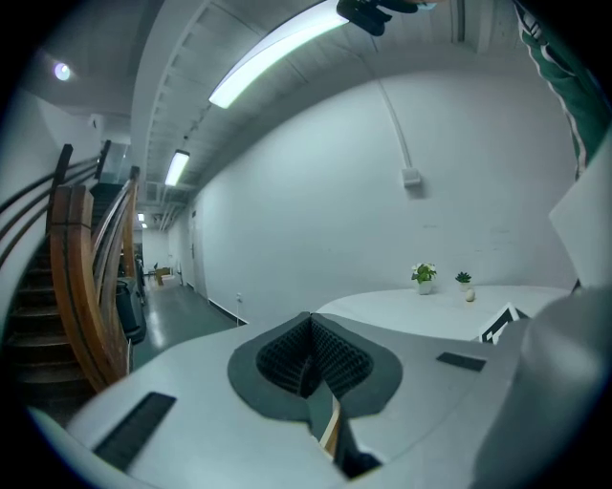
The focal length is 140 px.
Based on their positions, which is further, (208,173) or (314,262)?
(208,173)

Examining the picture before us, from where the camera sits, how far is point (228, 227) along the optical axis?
1708mm

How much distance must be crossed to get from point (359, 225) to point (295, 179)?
61.3 cm

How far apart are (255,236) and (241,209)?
415 millimetres

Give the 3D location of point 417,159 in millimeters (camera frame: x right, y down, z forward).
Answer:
(591, -452, 609)

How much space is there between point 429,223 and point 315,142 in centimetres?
93.3

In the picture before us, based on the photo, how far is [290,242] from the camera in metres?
1.118

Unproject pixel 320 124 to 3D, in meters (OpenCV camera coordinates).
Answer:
(0.098, -0.909, 0.923)

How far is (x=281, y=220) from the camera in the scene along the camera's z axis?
3.820 ft

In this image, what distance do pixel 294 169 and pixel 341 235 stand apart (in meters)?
0.659

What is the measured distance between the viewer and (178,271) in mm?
3890

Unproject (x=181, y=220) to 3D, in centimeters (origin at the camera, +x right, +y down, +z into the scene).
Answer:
(-397.1, -72.6, 366.4)

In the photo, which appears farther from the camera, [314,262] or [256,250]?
[256,250]

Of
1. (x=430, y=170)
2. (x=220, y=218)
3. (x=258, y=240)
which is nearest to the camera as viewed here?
(x=430, y=170)

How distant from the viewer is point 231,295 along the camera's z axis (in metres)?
1.733

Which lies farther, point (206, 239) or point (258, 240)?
point (206, 239)

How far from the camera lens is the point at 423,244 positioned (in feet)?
2.059

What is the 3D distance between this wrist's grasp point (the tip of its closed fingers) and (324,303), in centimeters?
93.3

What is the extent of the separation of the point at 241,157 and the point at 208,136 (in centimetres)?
73.3

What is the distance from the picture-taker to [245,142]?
1.500 m

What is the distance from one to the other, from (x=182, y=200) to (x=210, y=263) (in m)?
2.395

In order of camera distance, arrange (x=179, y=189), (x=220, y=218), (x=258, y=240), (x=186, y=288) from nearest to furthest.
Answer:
1. (x=258, y=240)
2. (x=220, y=218)
3. (x=179, y=189)
4. (x=186, y=288)

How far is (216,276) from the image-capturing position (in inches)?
78.85

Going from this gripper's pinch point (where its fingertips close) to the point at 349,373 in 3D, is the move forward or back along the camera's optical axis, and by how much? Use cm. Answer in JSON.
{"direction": "back", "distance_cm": 5.0}

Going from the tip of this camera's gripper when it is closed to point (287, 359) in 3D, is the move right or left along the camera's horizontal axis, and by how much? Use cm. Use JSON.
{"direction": "left", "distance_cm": 2.1}

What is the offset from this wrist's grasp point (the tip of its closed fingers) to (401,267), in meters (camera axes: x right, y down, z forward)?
(0.490, 0.079, 0.582)

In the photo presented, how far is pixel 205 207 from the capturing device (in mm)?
2235
